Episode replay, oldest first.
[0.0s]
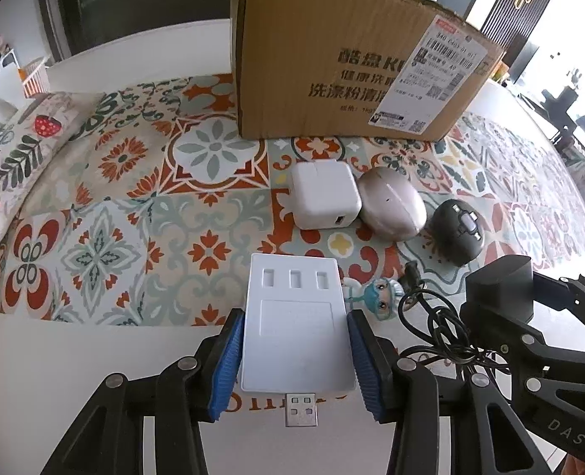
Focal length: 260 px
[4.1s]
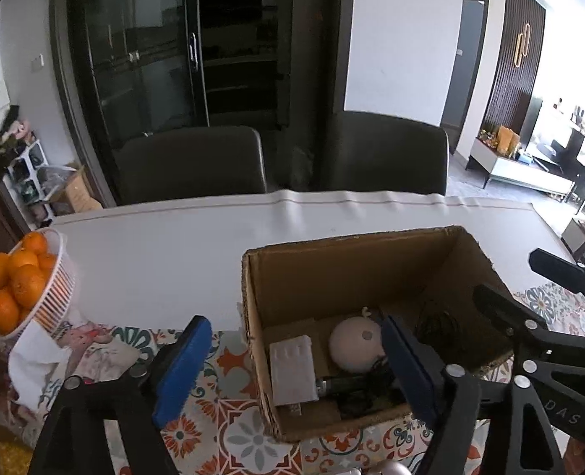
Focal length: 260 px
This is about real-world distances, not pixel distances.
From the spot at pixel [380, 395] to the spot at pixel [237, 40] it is 3.333 m.
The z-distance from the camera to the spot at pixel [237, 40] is 2.317 m.
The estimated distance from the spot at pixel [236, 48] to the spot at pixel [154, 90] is 1.957 m.
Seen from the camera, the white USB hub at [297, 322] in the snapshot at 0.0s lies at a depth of 0.110 m.
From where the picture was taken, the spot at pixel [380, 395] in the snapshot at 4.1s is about 0.230 m away.
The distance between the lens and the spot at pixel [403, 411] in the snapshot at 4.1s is 0.121 m.
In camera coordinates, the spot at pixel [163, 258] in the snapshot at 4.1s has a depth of 0.398 m.
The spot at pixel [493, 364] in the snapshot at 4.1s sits 0.134 m from the camera.
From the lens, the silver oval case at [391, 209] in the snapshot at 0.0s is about 0.171 m away.
